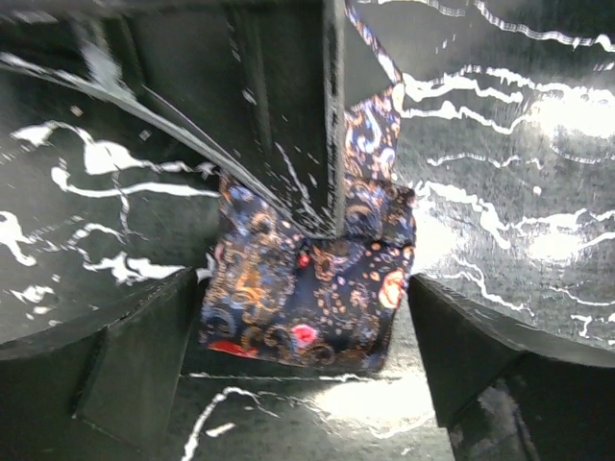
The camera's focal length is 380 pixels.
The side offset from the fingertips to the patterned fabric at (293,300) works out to 0.3 cm to the left.
